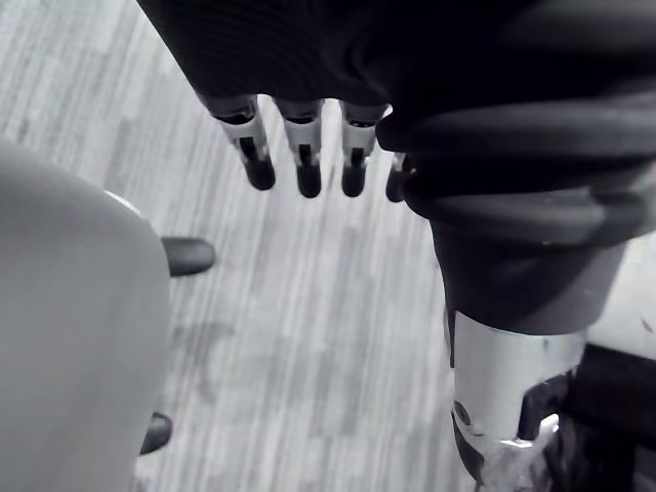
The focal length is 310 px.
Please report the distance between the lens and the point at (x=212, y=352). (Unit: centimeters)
58.4 cm
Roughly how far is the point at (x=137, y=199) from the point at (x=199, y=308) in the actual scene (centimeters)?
21.8 cm
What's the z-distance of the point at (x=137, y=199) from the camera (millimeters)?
547 mm
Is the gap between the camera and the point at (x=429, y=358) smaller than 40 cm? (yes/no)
no
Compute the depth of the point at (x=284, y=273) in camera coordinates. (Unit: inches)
25.6 in
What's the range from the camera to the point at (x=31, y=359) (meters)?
0.153 m
